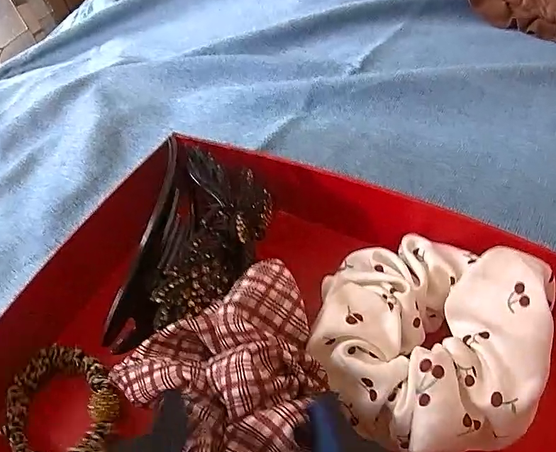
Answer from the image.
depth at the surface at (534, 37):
30.3 cm
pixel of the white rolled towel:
no white rolled towel visible
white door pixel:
no white door in this image
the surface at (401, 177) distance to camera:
21.5 cm
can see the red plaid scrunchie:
yes
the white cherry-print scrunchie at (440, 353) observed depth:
11.1 cm
